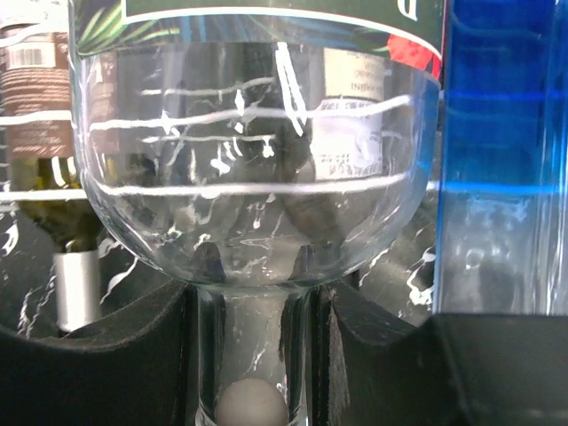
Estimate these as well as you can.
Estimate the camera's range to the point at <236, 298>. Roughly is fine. The camera is 0.09 metres from the point at <236, 298>.
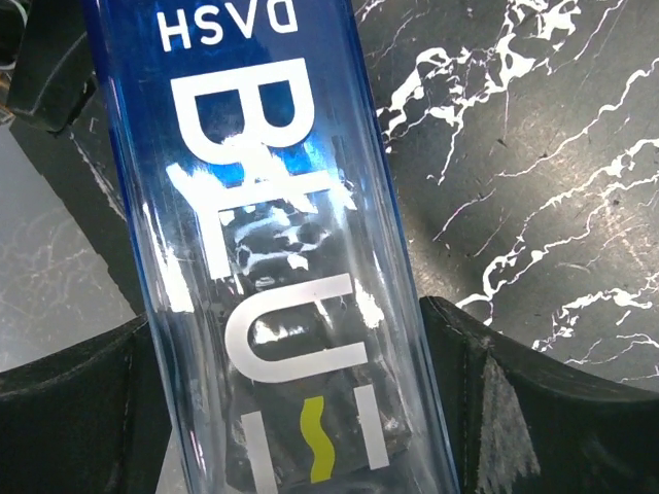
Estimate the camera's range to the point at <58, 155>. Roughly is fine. The camera is 0.44 metres from the point at <58, 155>.
